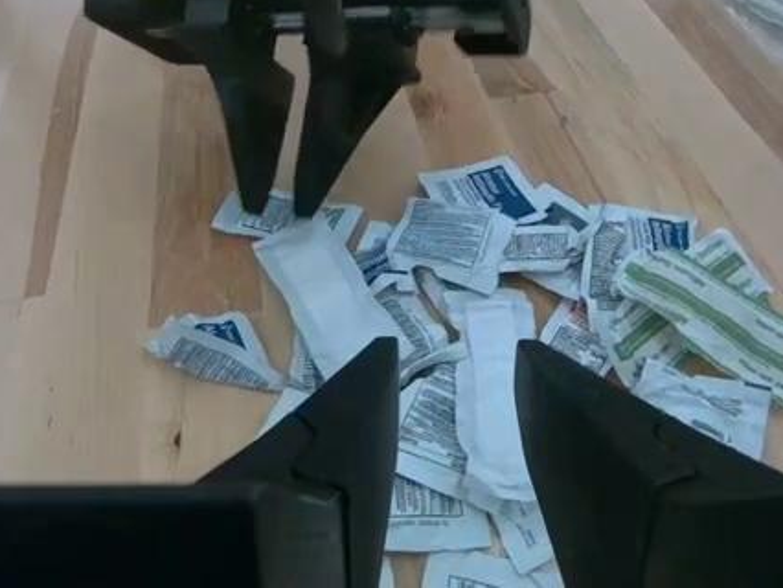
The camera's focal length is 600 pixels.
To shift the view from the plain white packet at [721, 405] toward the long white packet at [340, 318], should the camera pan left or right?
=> left
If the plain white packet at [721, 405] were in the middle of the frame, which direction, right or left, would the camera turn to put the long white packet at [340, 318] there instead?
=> left
